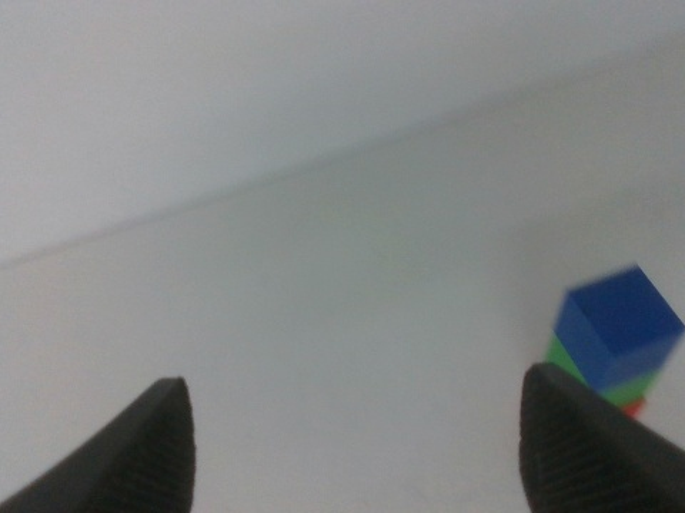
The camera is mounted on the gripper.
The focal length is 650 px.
Along the camera's viewing axis, the spot at pixel x=107, y=446 is 9.2cm out.
Along the camera's viewing axis, the spot at pixel x=558, y=93 is 73.3cm out.
Along the camera's viewing axis, the spot at pixel x=503, y=359 is 55.0cm out.
Along the camera's viewing axis, the spot at pixel x=20, y=433 is 55.6cm out.
Along the camera's viewing axis, the spot at pixel x=147, y=53 is 51.5cm out.
Along the camera's viewing axis, the spot at pixel x=475, y=366 is 54.9cm out.
